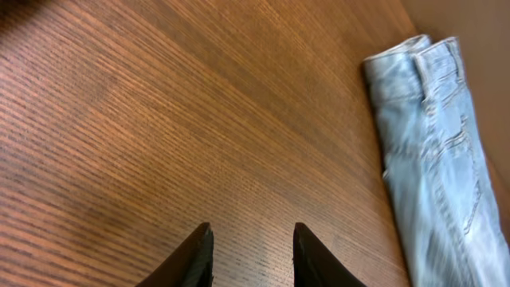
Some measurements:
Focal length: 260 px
how far do I still have to push forward to be even with the denim at <436, 174>
Give it in mm. Tell me briefly.
=> Roughly 110 mm.
What does the arm have to do, in the gripper's frame, to bring its fingertips to the waistband at <406, 71> (mm)? Answer in a sentence.
=> 123 mm to the right, 34 mm up and 142 mm forward to get there.
You're trying to reach the denim at <436, 174>. Move left or right? Tell me briefly.
=> Right.
